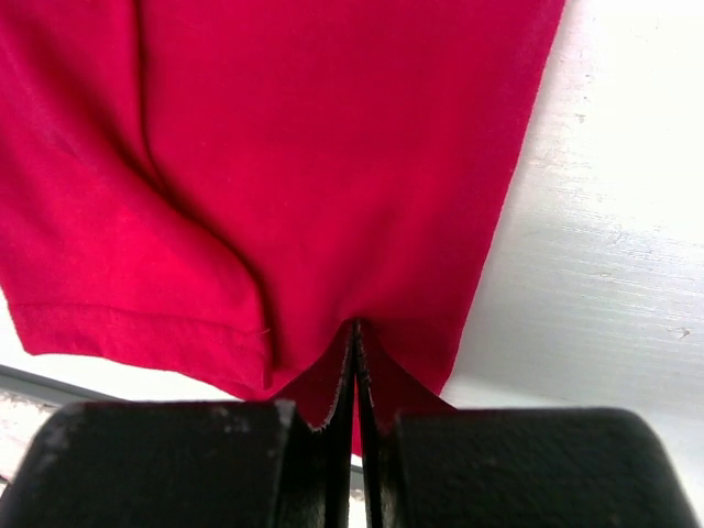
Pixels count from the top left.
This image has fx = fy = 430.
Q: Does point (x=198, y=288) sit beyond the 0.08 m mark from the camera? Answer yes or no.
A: yes
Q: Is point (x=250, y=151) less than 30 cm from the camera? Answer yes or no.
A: yes
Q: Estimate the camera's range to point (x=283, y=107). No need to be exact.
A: 12 cm or so.
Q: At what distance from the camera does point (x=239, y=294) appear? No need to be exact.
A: Close to 15 cm.
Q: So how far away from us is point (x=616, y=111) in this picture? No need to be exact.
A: The depth is 10 cm.
